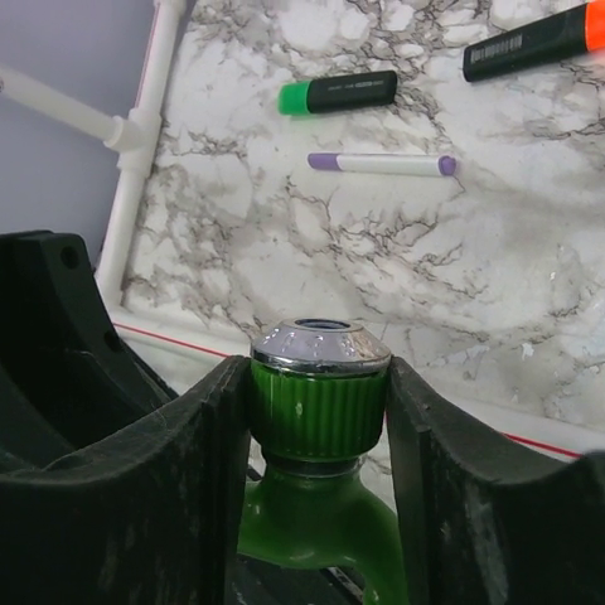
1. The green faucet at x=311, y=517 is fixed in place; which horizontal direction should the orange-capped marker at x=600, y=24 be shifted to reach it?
left
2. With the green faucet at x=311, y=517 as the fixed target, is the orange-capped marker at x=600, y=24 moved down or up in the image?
down
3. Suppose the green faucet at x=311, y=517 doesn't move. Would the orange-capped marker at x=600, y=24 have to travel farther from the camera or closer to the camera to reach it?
closer
